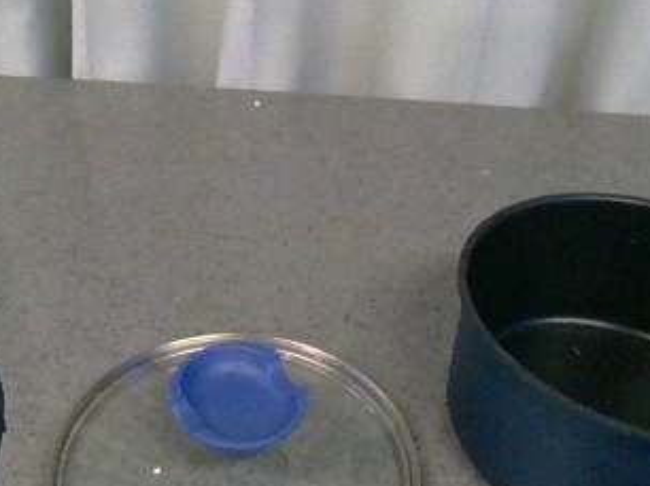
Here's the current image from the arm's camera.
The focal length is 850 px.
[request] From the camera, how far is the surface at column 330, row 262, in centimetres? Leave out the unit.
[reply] 53.4
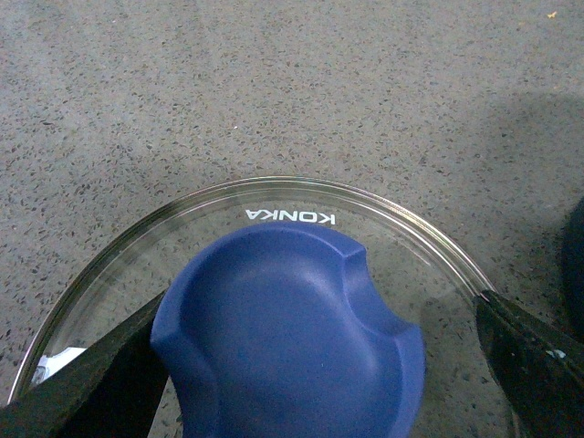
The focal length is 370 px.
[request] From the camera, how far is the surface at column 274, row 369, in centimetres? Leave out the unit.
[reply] 8.1
